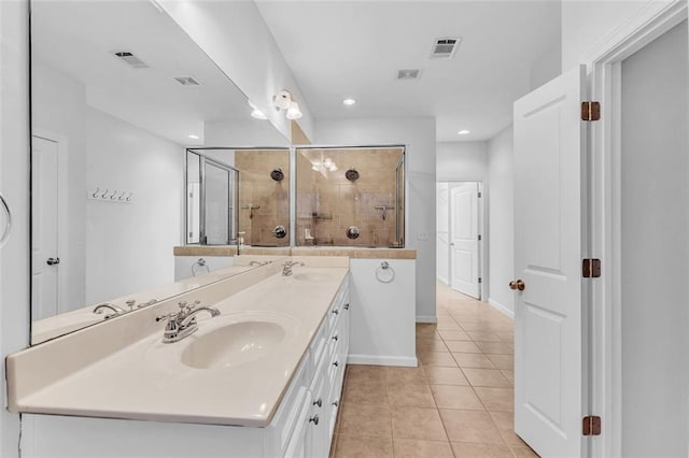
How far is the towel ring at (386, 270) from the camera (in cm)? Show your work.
Opposite edges: (385, 260), (385, 283)
Actual span: about 20.2 cm
Span in the image = 283 - 260 = 23 px
Focal length: about 320 px
Distance = focal length * actual span / span in the image = 320 * 20.2 / 23 = 281.0 cm
